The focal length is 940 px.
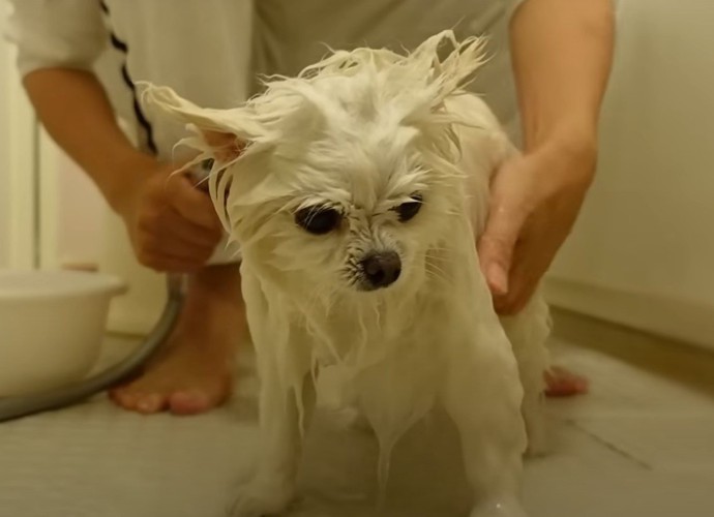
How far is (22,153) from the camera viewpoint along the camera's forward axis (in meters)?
1.36

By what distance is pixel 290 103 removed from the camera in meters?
0.46

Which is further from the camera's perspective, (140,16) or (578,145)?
(140,16)

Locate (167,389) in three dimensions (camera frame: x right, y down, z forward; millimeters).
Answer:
(-173, 119, 855)

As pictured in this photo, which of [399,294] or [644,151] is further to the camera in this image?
[644,151]

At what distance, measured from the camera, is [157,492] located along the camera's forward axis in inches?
24.8

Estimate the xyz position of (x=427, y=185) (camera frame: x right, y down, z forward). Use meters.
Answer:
(0.04, -0.04, 0.47)

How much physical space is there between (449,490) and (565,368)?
0.41 meters

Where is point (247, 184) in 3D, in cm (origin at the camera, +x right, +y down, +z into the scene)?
(-5, -4, 47)

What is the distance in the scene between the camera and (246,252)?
1.60 feet

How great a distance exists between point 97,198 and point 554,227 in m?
0.84

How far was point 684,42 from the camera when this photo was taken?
946 millimetres

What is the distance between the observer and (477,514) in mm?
553

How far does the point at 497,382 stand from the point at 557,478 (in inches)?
6.8

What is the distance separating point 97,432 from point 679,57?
67 centimetres

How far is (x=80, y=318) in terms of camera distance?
833mm

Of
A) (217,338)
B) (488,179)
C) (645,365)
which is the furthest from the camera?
(645,365)

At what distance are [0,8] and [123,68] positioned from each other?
1.65ft

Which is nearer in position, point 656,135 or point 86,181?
point 656,135

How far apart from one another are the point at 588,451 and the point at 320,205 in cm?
41

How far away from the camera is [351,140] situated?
0.44 metres

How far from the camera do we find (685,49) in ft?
3.10

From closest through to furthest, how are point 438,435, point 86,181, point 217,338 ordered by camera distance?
point 438,435 < point 217,338 < point 86,181
